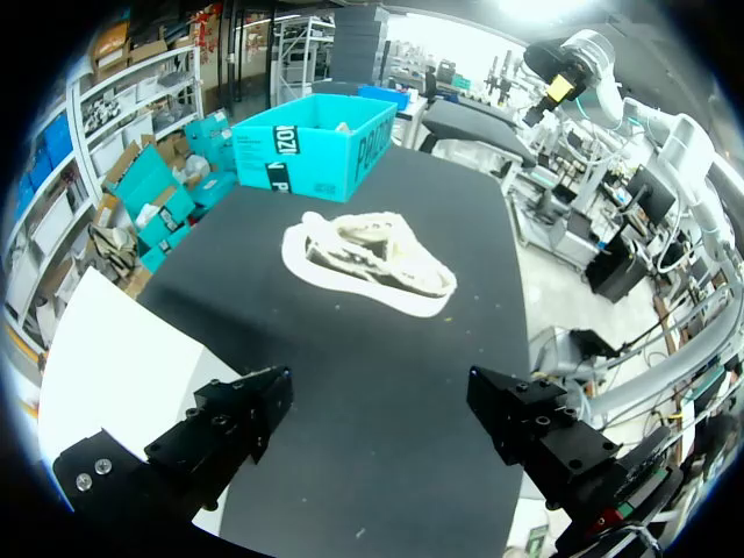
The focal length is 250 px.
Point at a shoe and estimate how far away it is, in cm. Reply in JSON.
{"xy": [367, 255], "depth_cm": 28.4}
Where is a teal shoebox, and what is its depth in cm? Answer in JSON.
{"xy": [291, 148], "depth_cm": 40.1}
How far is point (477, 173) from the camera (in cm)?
71.0
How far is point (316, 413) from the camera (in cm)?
25.6
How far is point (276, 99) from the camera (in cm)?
250.1
